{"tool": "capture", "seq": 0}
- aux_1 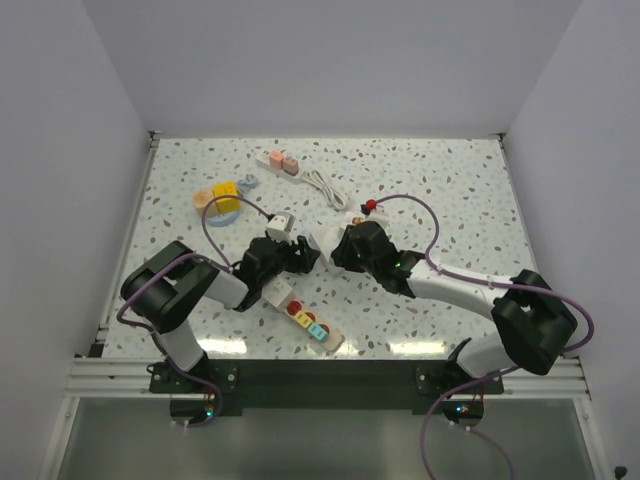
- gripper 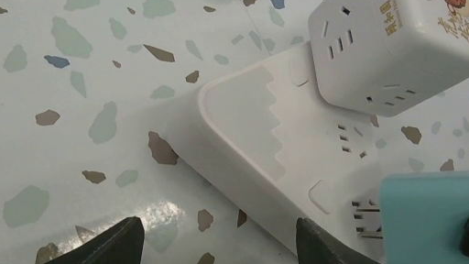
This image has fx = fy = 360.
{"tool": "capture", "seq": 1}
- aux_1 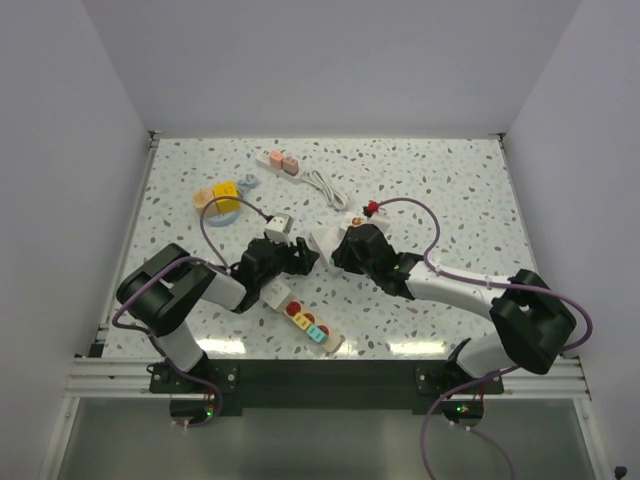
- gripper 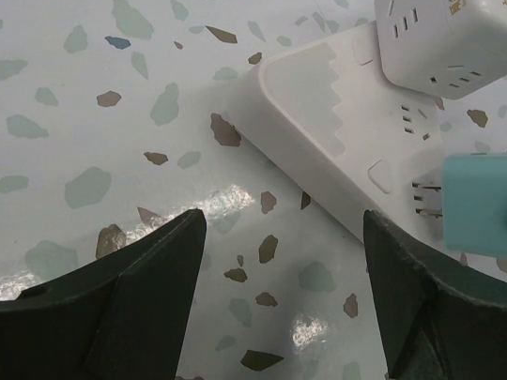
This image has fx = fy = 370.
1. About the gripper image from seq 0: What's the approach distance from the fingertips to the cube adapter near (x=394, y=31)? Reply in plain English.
Approx. 52 mm.
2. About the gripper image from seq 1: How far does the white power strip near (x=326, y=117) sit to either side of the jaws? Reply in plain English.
Roughly 18 mm to the right for the white power strip near (x=326, y=117).
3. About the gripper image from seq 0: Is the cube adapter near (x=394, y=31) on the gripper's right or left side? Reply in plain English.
Easy: right.
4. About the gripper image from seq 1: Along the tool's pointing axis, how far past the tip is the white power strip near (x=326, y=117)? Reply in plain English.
37 mm or so.
